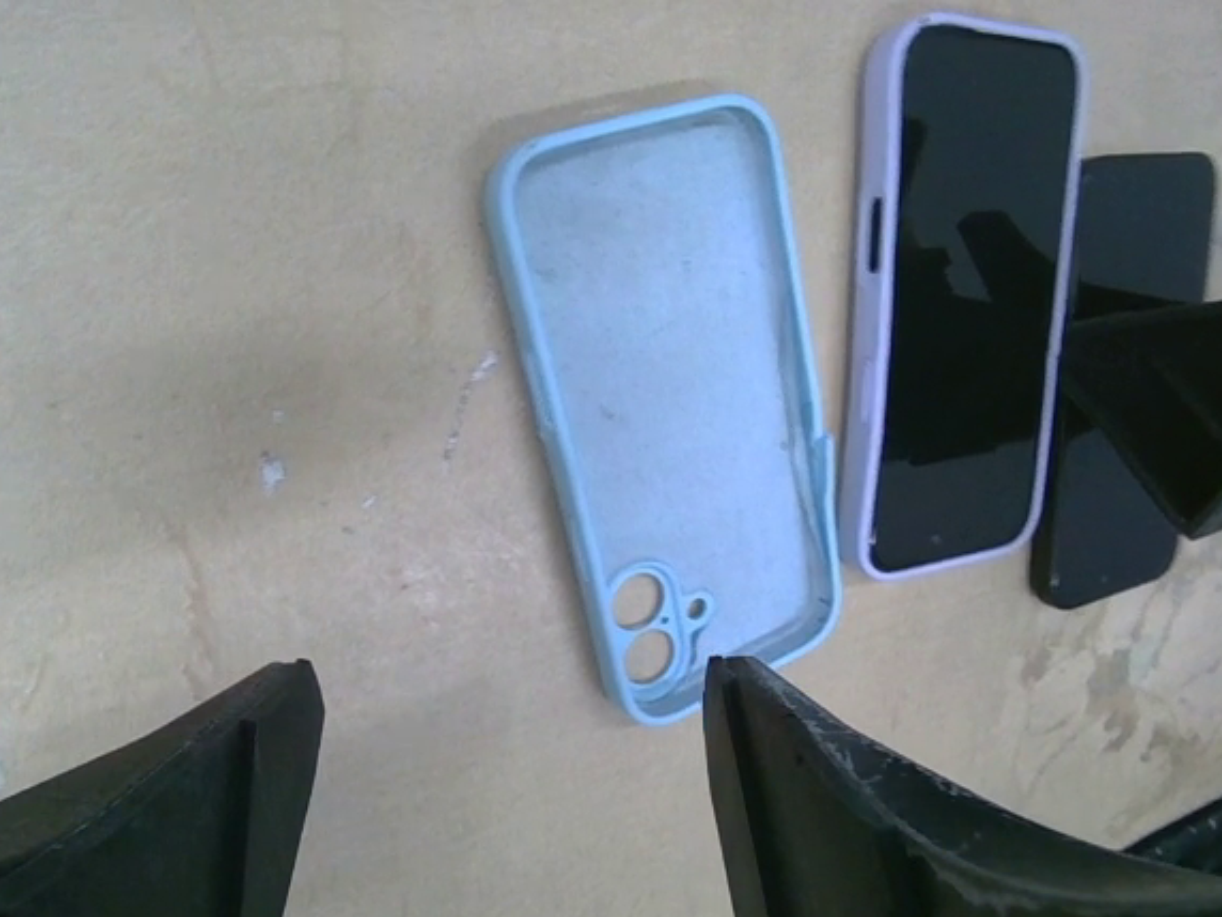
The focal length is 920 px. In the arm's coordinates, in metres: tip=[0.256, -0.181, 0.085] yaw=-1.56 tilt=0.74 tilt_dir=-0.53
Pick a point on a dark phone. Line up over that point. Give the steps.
Dark phone: at (1105, 539)
Going straight down, the gripper lands at: (389, 563)
Gap right in the picture ~ 0.249 m
Gap up in the picture ~ -0.017 m (measured in the arm's xy plane; from this camera angle, the point appears above the landing spot)
Picture right, in the arm's axes = (cos(yaw), sin(yaw)) = (cos(-1.56), sin(-1.56)) = (0.011, -1.000)
Picture up, in the arm's axes = (-sin(yaw), cos(yaw)) = (1.000, 0.011)
Move = gap right * picture right + gap up * picture up = 0.249 * (0.011, -1.000) + (-0.017) * (1.000, 0.011) = (-0.014, -0.249) m
Goal = tip + move = (0.256, -0.181) + (-0.014, -0.249) = (0.242, -0.430) m
Length of the move = sqrt((-0.014)**2 + (-0.249)**2) = 0.249 m
Lined up to begin with (within 0.02 m)? 0.249 >= 0.02, so no
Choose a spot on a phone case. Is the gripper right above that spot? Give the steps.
Phone case: at (639, 229)
Going straight down, the gripper lands at: (389, 563)
Gap right in the picture ~ 0.063 m
Gap up in the picture ~ 0.077 m
Picture right, in the arm's axes = (cos(yaw), sin(yaw)) = (cos(-1.56), sin(-1.56)) = (0.011, -1.000)
Picture up, in the arm's axes = (-sin(yaw), cos(yaw)) = (1.000, 0.011)
Move = gap right * picture right + gap up * picture up = 0.063 * (0.011, -1.000) + 0.077 * (1.000, 0.011) = (0.078, -0.062) m
Goal = tip + move = (0.256, -0.181) + (0.078, -0.062) = (0.334, -0.243) m
Length of the move = sqrt(0.078**2 + (-0.062)**2) = 0.100 m
Lined up (within 0.02 m)? 0.100 >= 0.02, so no
